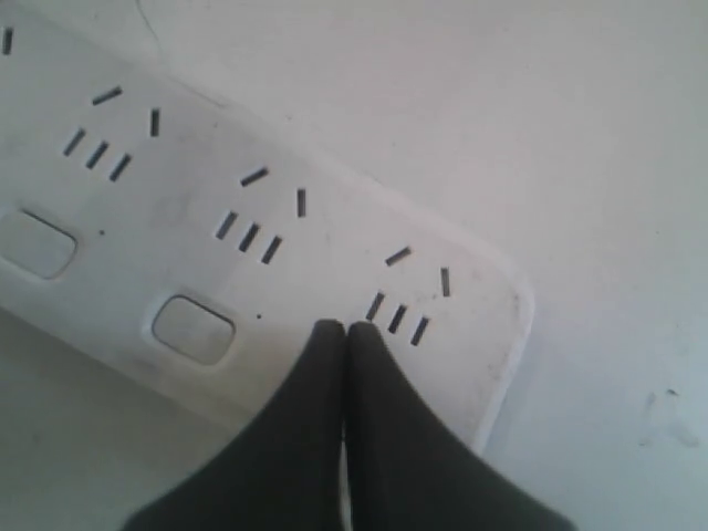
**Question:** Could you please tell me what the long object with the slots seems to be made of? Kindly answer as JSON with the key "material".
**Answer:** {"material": "plastic"}

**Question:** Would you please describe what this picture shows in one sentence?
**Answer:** A white power strip with slotted sockets and rounded buttons lies at an angle on a pale surface, with dark gripper fingers reaching in from the bottom of the view.

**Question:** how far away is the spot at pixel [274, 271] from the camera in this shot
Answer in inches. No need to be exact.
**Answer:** 6 inches.

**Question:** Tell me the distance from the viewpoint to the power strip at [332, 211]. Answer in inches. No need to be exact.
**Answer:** 6 inches.

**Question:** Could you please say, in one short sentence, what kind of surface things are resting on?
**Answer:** They are resting on a plain, pale surface.

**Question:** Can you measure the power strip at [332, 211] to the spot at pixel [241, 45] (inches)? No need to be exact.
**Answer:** 3 inches.

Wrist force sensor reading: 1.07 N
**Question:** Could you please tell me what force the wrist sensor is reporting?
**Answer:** It reports 1.07 N.

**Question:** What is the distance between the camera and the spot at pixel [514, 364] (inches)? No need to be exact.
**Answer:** 6 inches.

